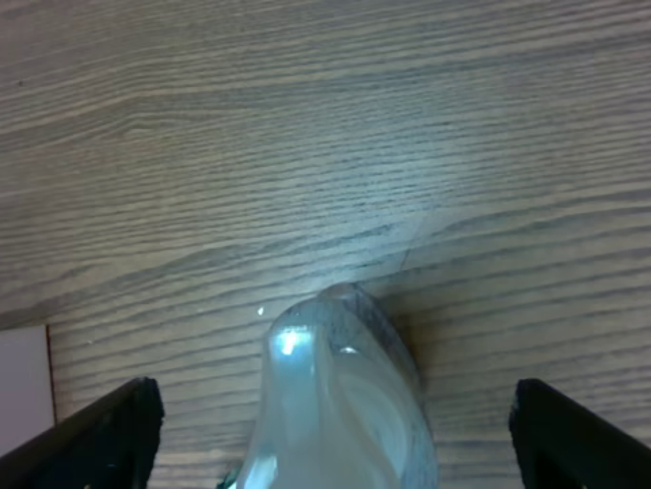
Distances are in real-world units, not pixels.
**The point at (x=440, y=63) is how far from the point at (x=178, y=389)? Reply in plain English.**
Around 24.7 cm, point to point.

**The point at (x=130, y=182) is how far from the point at (x=601, y=393)? Reply in plain English.**
Just about 29.8 cm.

**I need the actual distance from the point at (x=583, y=185) to the point at (x=239, y=420), not the on-screen one. Reply in plain English.**
It's about 23.6 cm.

**Find out if the point at (x=583, y=185) is farther than 56 cm from the camera
Reply YES or NO.**
NO.

**The point at (x=440, y=63) is how far from the camera? Reply in plain English.**
The point at (x=440, y=63) sits about 25.0 cm away.

**Please report the distance between the lens and the point at (x=337, y=234). Reply in plain English.**
About 25.6 cm.

